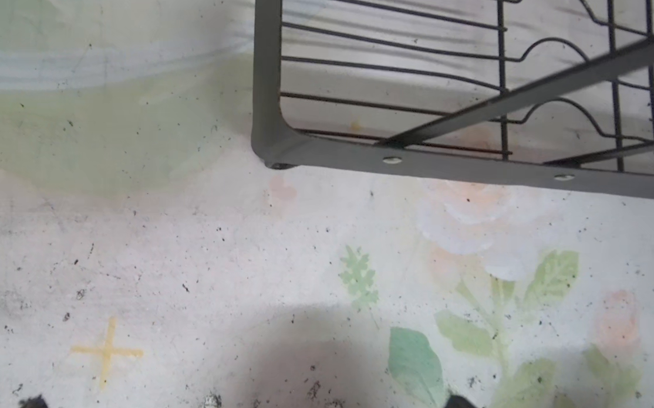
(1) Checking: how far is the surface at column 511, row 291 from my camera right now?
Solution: Roughly 28.3 centimeters
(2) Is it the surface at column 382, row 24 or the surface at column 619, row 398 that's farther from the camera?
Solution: The surface at column 619, row 398
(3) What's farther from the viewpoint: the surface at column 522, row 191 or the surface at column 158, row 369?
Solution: The surface at column 522, row 191
